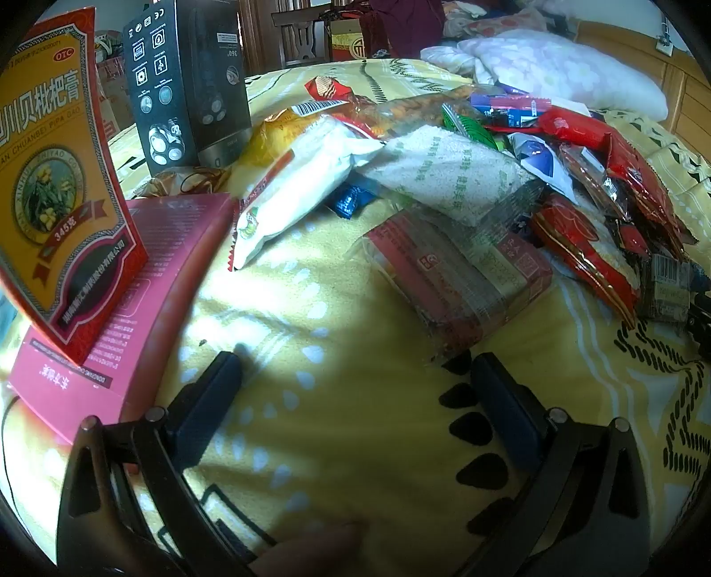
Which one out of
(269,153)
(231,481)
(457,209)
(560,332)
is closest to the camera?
(231,481)

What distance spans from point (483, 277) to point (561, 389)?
60 mm

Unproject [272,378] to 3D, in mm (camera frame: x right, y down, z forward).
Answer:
(-29, 36, 94)

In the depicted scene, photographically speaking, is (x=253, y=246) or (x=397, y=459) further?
(x=253, y=246)

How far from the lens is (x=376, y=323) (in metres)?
0.10

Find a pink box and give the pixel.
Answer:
(133,284)

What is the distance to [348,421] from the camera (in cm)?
8.2

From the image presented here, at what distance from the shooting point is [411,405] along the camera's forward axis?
86 mm

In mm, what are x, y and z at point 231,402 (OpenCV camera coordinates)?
(-44, 44, 86)

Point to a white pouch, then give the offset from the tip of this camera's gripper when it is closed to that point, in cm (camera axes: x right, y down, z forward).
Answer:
(293, 187), offset (-3.1, -8.6, 0.8)

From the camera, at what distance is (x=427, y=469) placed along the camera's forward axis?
0.07 m

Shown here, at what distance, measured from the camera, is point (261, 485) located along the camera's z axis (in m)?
0.07

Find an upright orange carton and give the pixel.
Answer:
(58,178)

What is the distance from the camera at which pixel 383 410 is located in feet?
0.28

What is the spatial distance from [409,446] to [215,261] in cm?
13.2

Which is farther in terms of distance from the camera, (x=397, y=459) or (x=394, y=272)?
(x=394, y=272)

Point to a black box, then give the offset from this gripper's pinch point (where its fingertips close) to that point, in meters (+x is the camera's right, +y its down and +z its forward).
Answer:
(187, 84), offset (-0.130, -0.191, 0.013)

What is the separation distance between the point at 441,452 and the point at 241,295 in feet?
0.34

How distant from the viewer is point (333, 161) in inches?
5.30

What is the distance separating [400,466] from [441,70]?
1.03 metres

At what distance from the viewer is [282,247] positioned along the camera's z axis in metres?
0.14
